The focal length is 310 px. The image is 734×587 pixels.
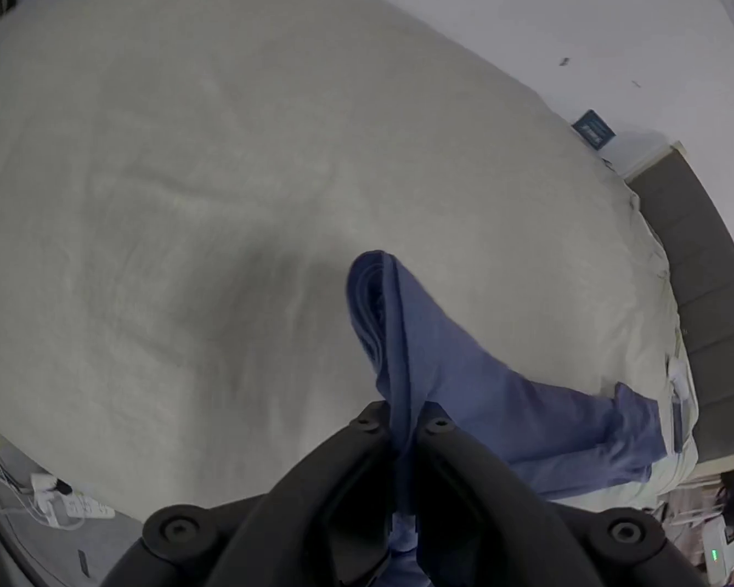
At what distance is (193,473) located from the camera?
17.9 centimetres

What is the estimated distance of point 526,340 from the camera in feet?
1.16

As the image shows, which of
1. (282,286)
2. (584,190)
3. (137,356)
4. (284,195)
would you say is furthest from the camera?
(584,190)

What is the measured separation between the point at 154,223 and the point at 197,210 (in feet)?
0.13

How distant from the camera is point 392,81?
43.2cm

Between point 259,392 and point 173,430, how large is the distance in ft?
0.24

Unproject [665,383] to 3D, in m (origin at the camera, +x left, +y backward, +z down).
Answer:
(-0.704, -0.491, 0.241)

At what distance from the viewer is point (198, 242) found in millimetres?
236

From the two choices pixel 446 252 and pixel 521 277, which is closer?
pixel 446 252

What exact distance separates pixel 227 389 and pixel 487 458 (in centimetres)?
19.6

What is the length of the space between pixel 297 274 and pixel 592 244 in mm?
591

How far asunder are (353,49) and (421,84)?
0.452 ft

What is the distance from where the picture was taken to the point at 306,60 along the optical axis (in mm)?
367

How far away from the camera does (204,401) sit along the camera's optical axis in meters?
0.20

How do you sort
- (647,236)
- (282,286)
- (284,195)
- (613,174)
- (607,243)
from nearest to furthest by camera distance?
(282,286)
(284,195)
(607,243)
(647,236)
(613,174)

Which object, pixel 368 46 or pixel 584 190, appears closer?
pixel 368 46

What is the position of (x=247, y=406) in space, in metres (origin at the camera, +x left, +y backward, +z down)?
(0.090, -0.214, 0.084)

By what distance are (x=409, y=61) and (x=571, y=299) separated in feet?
1.77

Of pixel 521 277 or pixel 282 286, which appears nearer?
pixel 282 286

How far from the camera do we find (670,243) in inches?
27.17

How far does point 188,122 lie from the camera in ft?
0.86

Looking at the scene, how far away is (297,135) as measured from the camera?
0.31 meters

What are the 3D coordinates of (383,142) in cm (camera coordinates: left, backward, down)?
(-1.8, -36.5, -19.1)
